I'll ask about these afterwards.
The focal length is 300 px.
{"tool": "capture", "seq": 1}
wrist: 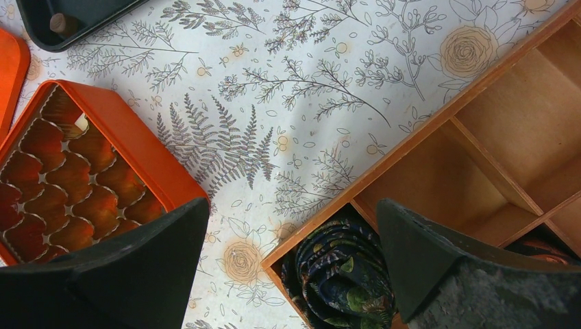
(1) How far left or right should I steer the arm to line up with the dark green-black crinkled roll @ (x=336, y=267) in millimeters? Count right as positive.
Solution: 30
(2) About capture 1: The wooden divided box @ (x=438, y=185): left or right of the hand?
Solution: right
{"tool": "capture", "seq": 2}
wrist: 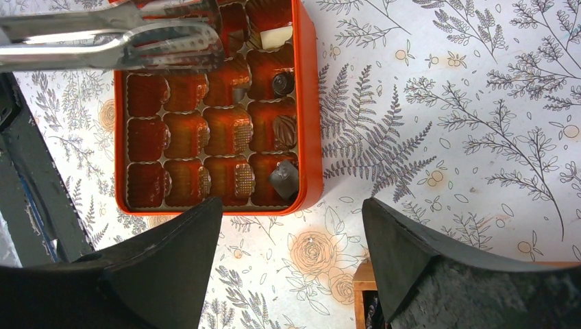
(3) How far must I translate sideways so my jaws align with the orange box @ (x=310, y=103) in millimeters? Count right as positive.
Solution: 14
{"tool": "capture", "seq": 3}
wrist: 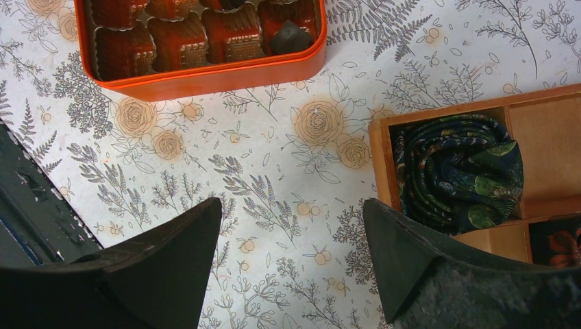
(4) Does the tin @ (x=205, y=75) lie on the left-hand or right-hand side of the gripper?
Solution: left
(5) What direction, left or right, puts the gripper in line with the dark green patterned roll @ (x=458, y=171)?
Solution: right
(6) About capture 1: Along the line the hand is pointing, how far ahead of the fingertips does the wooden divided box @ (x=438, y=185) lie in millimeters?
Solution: 59
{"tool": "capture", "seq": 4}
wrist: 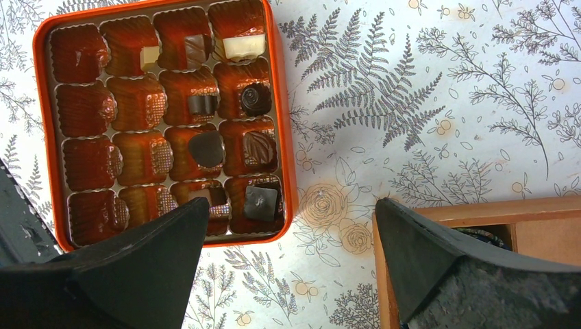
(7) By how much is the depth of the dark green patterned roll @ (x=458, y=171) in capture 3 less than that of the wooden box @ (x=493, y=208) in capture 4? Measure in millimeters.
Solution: 30
